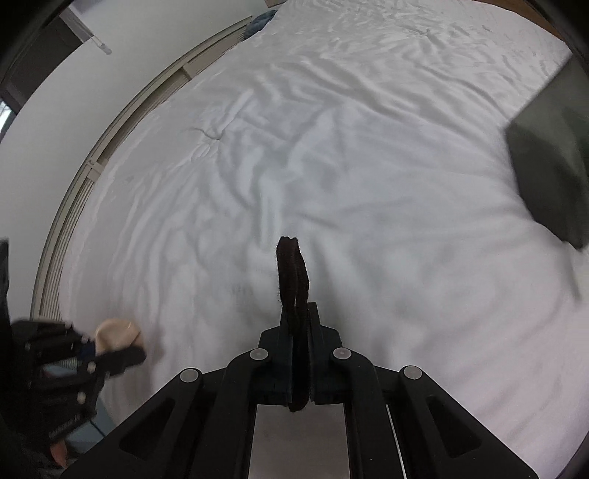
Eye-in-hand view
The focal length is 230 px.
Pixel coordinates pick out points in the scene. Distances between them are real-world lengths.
Operator: So how far is the spot at pixel (440, 208) from the spot at pixel (239, 231)? A rough figure will do.
Robot: 130 mm.
Operator: So how far is the spot at pixel (379, 84) from the spot at pixel (378, 239)? A rough figure will do.
Robot: 173 mm.
Operator: So how far is the spot at pixel (202, 341) from the spot at pixel (170, 299)? A rough figure will do.
Robot: 47 mm.
Operator: I need to know: is the spot at pixel (170, 299) over 67 mm from the camera?
Robot: Yep.
